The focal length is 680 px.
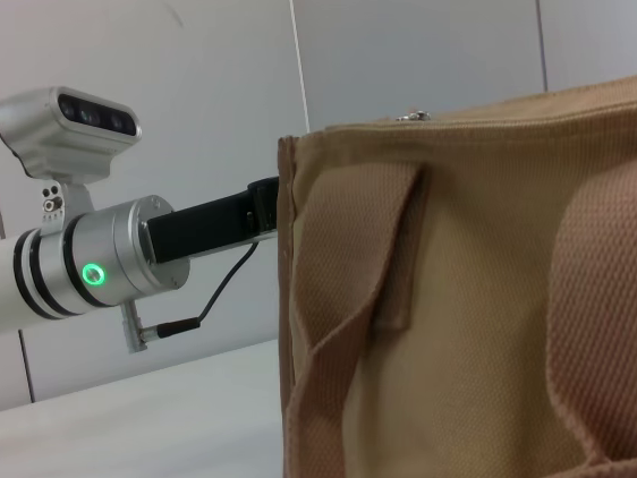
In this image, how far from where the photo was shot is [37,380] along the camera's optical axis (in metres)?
0.820

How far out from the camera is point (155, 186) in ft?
2.857

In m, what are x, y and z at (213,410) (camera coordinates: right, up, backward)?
(-0.103, -0.169, -0.675)

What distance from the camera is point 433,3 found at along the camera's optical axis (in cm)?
73.6

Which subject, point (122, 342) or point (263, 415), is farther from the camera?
point (122, 342)

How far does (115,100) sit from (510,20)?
0.469 m

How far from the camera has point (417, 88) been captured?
0.771 meters

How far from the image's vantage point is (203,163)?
89.8cm

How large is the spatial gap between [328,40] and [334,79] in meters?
0.051

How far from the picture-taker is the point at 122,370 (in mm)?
864

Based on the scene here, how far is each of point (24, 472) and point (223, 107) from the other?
1.680ft

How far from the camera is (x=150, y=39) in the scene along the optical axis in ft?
2.815

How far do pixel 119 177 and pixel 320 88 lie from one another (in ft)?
0.944

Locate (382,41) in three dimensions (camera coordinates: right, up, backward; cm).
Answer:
(7.5, 23.1, -80.9)

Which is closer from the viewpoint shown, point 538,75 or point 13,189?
point 538,75

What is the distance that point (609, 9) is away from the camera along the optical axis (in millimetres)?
575

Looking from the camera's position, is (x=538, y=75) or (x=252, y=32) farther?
(x=252, y=32)
